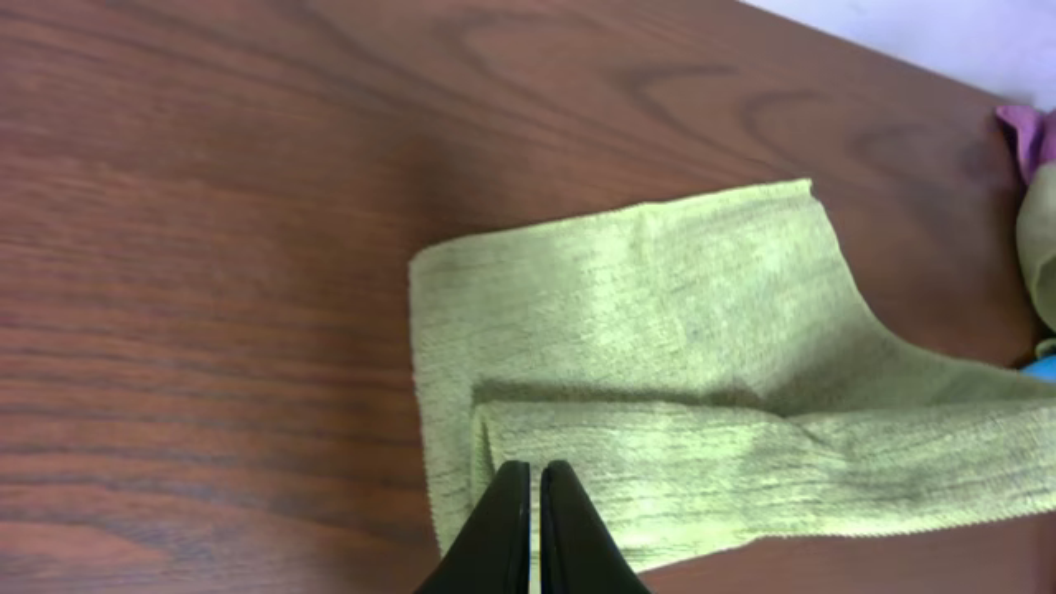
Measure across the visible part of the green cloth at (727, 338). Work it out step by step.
Actual size ≈ 18.9 cm
Endpoints: (708, 195), (755, 536)
Size in pixels = √((755 - 708)² + (536 - 195)²) = 344 px
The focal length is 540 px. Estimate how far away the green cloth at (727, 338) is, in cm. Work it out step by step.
Depth = focal length × actual size / size in pixels = 540 × 18.9 / 344 = 29.7 cm
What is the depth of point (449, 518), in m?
0.218
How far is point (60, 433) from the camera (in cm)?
17.9
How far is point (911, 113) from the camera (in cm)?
44.3
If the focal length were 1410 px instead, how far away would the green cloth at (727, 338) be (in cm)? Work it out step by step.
Depth = focal length × actual size / size in pixels = 1410 × 18.9 / 344 = 77.5 cm
